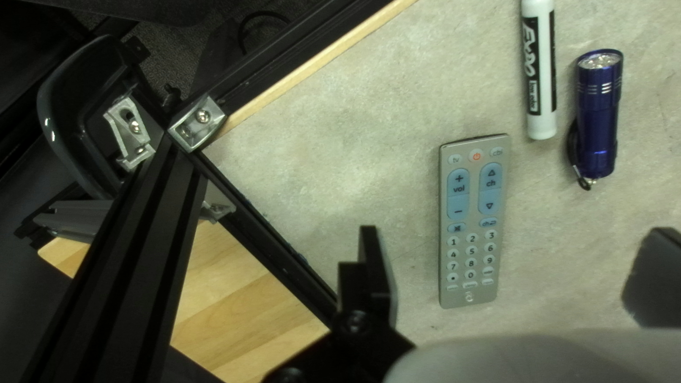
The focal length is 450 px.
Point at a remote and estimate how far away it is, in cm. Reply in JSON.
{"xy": [473, 159], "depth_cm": 30.8}
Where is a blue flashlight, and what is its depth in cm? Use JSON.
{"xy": [592, 135], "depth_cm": 30.6}
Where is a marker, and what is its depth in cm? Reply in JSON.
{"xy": [544, 25], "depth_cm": 26.2}
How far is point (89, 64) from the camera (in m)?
0.328
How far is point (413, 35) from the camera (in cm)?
27.4
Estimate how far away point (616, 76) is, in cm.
27.8
